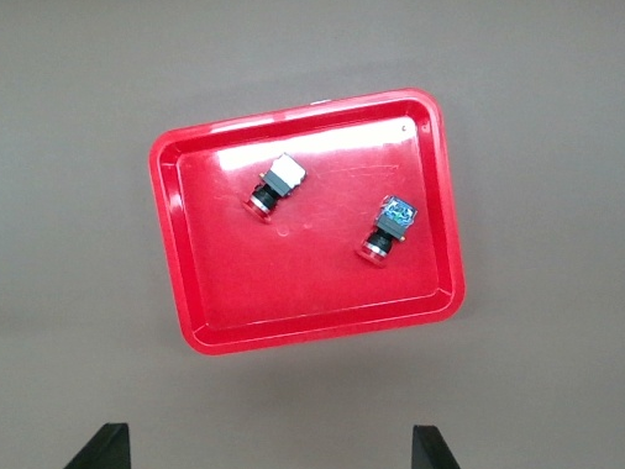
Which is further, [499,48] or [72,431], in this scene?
[72,431]

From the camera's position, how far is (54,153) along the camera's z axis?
1.865ft

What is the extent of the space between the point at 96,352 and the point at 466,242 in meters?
0.472

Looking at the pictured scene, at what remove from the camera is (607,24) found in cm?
55.2

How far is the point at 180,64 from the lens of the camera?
0.560 meters

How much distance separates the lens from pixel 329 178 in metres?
0.565

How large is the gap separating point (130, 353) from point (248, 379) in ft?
0.497

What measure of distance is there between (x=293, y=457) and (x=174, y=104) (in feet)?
1.495

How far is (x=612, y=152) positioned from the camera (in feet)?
1.842

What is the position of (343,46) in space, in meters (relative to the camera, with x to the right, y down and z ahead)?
(0.036, -0.215, 0.557)

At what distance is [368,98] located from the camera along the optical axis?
530 millimetres

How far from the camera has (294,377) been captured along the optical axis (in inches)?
22.96

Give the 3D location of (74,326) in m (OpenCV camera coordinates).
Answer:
(-0.296, 0.115, 0.583)

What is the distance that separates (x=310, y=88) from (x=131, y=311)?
13.56 inches

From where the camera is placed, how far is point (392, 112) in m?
0.554

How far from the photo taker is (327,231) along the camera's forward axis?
0.569 m

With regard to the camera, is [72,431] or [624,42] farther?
[72,431]

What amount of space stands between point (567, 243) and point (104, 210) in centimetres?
55.4

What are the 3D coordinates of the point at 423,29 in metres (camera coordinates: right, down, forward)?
(0.125, -0.234, 0.555)

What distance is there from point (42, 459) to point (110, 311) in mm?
222
